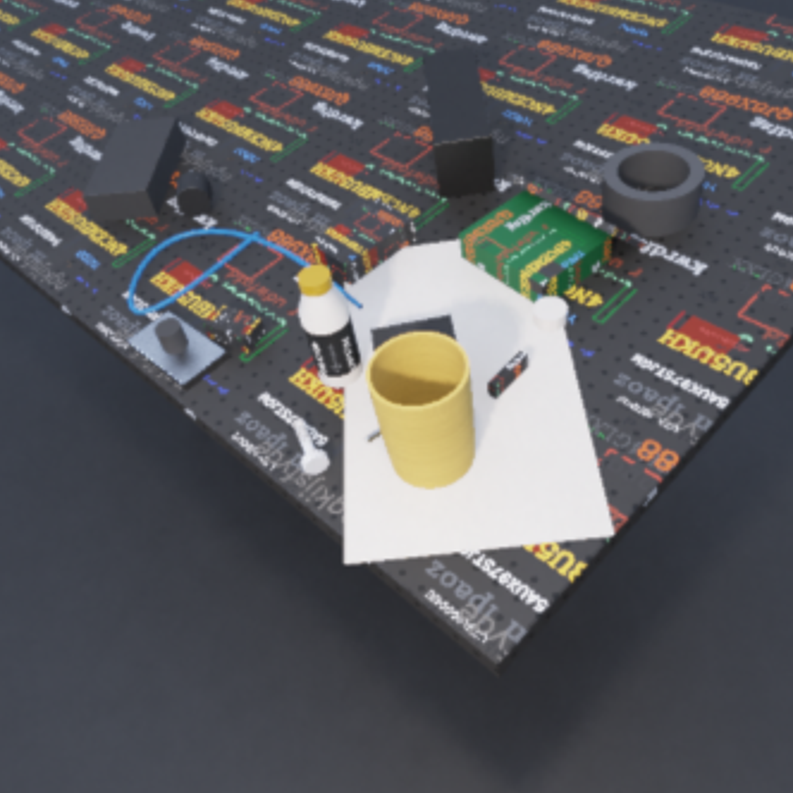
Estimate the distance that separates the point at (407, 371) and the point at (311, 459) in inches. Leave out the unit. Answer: 4.7
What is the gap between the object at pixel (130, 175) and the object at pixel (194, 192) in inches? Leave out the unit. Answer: 1.2
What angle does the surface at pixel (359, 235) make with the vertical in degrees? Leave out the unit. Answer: 90
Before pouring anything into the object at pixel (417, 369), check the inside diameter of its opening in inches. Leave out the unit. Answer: 3.1
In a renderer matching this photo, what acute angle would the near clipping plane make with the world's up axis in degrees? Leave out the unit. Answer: 49
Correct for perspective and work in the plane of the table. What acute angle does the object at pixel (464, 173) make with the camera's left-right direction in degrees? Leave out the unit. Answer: 88
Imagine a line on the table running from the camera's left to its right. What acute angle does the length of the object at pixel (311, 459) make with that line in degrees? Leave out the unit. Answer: 68
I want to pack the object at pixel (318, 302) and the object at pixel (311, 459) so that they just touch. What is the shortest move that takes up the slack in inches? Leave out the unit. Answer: 2.2
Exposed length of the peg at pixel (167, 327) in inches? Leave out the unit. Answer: 1.1
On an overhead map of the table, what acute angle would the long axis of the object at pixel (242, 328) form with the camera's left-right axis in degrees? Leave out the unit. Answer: 33
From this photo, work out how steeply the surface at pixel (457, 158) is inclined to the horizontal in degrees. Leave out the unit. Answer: 90
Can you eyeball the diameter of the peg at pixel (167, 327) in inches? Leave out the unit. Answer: 1.1
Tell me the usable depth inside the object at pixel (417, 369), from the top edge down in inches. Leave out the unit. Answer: 4.4
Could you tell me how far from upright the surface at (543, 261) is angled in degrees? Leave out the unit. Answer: 90
